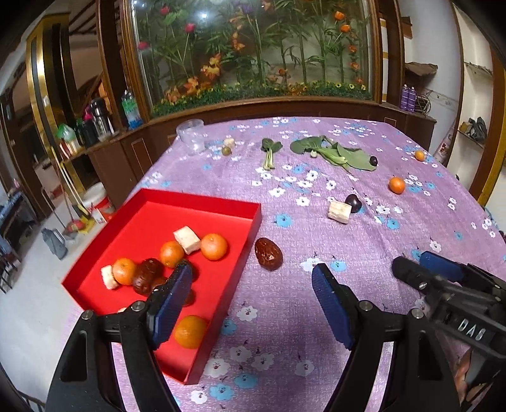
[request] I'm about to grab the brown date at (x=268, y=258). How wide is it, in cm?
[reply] 3 centimeters
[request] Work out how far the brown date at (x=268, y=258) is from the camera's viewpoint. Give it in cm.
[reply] 21 centimeters
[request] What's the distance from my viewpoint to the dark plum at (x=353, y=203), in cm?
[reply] 27 centimeters
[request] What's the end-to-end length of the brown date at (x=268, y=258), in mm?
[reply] 43 millimeters
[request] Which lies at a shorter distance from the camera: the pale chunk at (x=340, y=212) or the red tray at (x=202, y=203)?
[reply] the pale chunk
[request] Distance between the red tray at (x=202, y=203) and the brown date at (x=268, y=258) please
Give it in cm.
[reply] 15 centimeters
